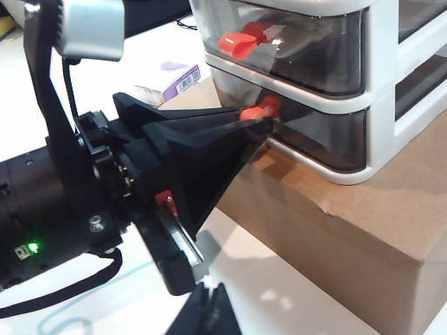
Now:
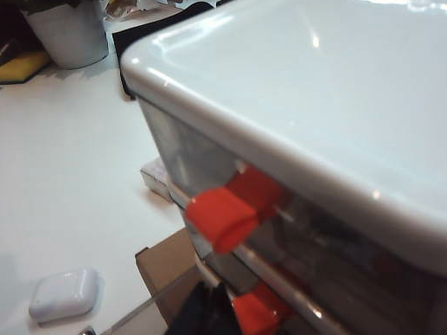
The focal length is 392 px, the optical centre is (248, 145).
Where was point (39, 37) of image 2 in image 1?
[2, 0]
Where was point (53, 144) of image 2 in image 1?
hidden
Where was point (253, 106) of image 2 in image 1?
out of view
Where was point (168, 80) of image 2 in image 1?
out of view
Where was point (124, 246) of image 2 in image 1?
hidden
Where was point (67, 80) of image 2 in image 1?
hidden
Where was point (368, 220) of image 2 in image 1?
out of view
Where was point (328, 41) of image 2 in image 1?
out of view
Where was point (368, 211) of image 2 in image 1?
out of view
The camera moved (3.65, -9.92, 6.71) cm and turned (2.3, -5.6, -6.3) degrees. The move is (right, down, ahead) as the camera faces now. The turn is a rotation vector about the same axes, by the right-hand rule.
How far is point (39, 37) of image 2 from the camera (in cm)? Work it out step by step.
In image 1: (2, 0)
Lens distortion: small
Without the rotation = (2, 0) rotated by (-2.3, 5.6, 6.3) degrees = (70, 2)
Shift in y = 2 − 37 = -35 px
Pixels from centre = 2 − 145 = -143 px
Depth = (focal length × move down − pixels from centre × move ahead) / shift = (392 × (-9.92) − (-143) × 6.71) / (-35) = (-3888.64 − (-959.53)) / (-35) = -2929.11 / (-35) = 83.7 cm
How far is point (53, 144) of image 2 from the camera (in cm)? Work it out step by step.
In image 1: hidden, so can't triangulate
Estimated depth ≈ 60.8 cm
